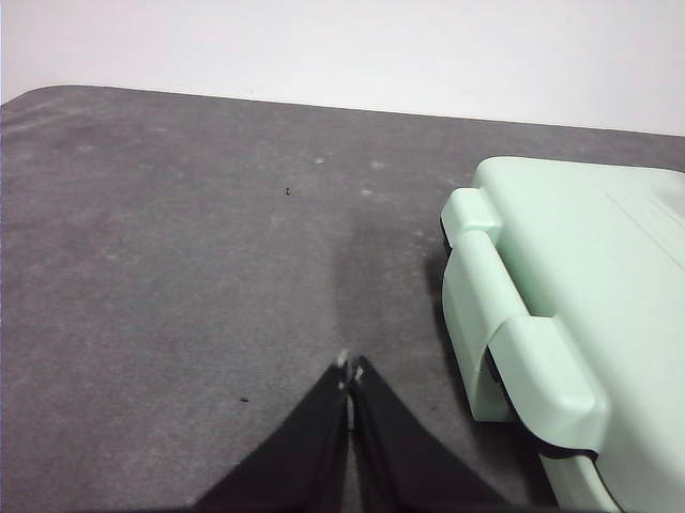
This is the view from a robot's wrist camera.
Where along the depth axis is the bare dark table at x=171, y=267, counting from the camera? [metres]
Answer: 0.337
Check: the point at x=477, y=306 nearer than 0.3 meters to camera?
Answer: Yes.
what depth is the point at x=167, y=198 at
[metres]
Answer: 0.420
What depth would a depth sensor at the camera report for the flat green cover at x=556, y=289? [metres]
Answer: 0.217
